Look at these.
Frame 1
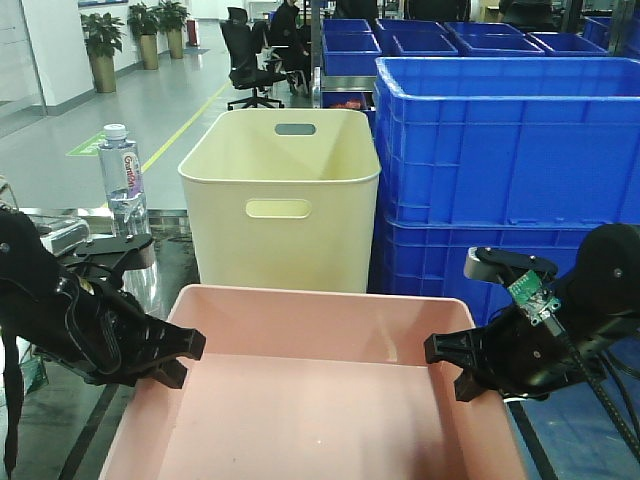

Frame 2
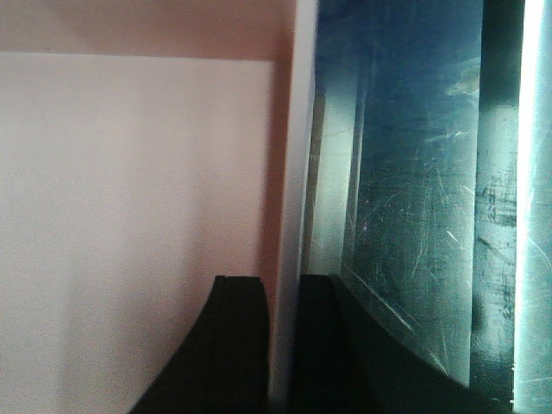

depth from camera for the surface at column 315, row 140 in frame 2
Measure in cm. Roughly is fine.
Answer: Roughly 20 cm
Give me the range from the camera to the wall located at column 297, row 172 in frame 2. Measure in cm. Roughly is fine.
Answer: Roughly 11 cm
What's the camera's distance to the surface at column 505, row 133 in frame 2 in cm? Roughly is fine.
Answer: Roughly 19 cm
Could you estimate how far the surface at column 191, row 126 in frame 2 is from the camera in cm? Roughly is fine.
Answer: Roughly 20 cm
